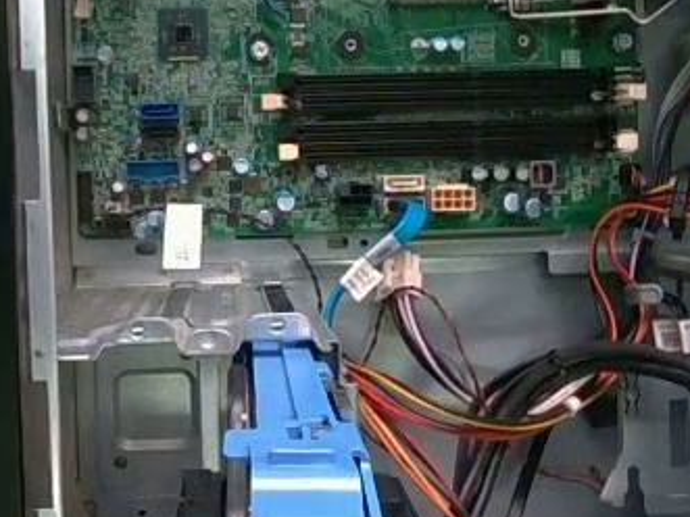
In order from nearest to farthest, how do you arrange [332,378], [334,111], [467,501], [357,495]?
[357,495], [332,378], [467,501], [334,111]

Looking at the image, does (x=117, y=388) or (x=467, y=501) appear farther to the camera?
(x=117, y=388)

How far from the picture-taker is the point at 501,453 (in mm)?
332

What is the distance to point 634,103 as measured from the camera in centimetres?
36.2

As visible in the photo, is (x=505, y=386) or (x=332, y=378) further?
(x=505, y=386)

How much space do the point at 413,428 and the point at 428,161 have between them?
0.365 feet

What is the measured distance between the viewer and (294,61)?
13.66 inches

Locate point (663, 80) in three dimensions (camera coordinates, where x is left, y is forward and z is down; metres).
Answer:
(-0.141, 0.379, -0.080)

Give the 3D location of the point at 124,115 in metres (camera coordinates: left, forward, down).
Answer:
(0.093, 0.338, -0.060)

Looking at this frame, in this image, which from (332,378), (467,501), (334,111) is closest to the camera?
(332,378)

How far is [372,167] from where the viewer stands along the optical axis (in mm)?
354

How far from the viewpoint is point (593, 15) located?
14.22 inches

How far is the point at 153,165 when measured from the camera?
0.341 metres

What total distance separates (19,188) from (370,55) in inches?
7.71

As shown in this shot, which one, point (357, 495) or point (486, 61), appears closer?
point (357, 495)

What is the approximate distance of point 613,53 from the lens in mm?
366

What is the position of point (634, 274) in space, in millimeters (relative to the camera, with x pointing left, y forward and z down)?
(-119, 361, 6)

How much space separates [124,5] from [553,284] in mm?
225

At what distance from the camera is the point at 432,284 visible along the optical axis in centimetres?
37.6

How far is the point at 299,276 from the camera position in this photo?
363mm

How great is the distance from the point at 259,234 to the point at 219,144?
1.66 inches

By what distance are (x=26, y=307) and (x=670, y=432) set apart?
25.4 centimetres

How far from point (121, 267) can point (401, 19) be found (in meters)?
0.161
